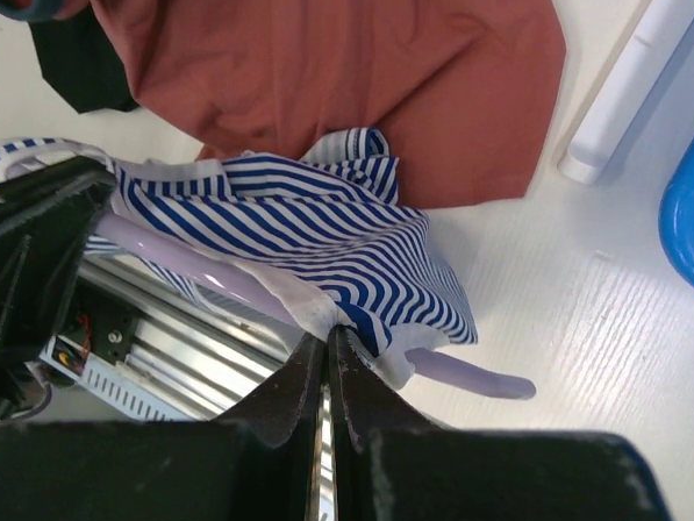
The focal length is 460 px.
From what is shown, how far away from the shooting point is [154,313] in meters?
0.48

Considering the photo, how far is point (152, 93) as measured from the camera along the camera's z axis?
1.196ft

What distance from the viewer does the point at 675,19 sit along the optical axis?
307 mm

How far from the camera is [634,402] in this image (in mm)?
339

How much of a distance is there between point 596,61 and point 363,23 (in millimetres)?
175

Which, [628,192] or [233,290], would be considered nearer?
[233,290]

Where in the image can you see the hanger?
(205, 270)

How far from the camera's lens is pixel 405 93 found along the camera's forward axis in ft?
1.20

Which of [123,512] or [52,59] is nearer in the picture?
[123,512]

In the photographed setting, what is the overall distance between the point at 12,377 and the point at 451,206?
1.011 ft

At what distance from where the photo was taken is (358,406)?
82 millimetres

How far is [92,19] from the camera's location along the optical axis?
39.6 centimetres

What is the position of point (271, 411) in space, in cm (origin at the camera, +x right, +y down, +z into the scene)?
(-1.3, 2.7, 7.9)

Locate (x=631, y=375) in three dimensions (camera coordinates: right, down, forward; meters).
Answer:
(0.213, 0.086, 0.339)

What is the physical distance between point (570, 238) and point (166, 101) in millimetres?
335

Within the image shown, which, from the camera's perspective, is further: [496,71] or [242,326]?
[242,326]

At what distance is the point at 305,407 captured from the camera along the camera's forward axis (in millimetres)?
82

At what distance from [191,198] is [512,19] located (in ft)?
0.89
